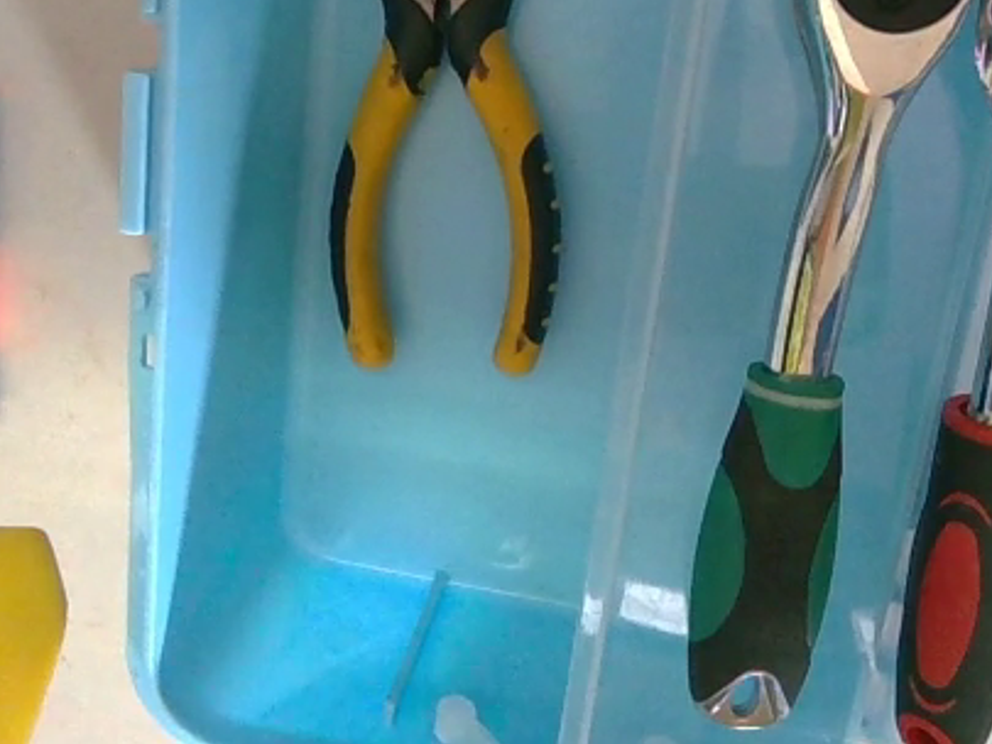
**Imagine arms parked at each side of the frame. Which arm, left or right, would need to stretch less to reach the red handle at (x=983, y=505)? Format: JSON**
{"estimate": "right"}

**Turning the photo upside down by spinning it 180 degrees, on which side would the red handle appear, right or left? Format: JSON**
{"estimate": "left"}

